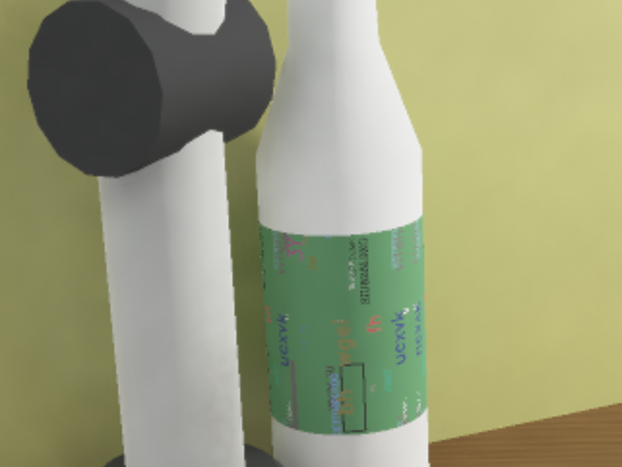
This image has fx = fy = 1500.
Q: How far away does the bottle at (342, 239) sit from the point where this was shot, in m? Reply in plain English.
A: 0.524 m or so.
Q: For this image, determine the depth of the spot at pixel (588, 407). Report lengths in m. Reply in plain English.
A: Close to 0.663 m.
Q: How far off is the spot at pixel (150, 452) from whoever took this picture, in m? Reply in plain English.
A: It's roughly 0.505 m from the lens.
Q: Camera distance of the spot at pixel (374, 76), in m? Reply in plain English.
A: Roughly 0.526 m from the viewpoint.
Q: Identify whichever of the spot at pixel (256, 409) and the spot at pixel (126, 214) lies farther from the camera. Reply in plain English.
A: That's the spot at pixel (256, 409).
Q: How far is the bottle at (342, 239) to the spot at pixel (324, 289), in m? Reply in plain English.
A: Around 0.019 m.
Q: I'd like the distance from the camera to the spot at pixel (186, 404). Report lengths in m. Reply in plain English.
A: 0.499 m.
